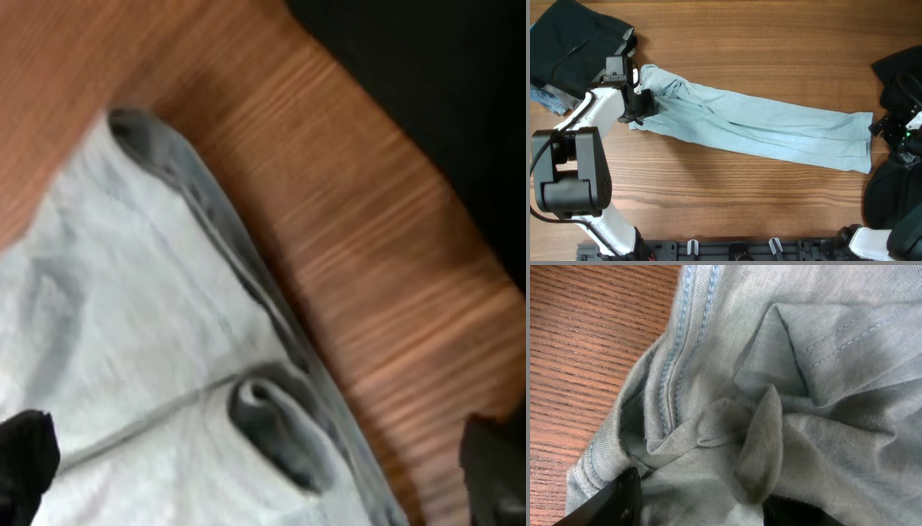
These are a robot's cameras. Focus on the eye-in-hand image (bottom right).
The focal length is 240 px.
> tell me up or down in the wrist image to point at the T-shirt at [818, 373]
Up in the wrist-cam view.
> how much further forward from the fingertips to the T-shirt at [818, 373]
Approximately 0.006 meters.
> Where does the T-shirt at [818, 373] sit laterally compared with the fingertips?
Best guess: 0.041 meters to the right.
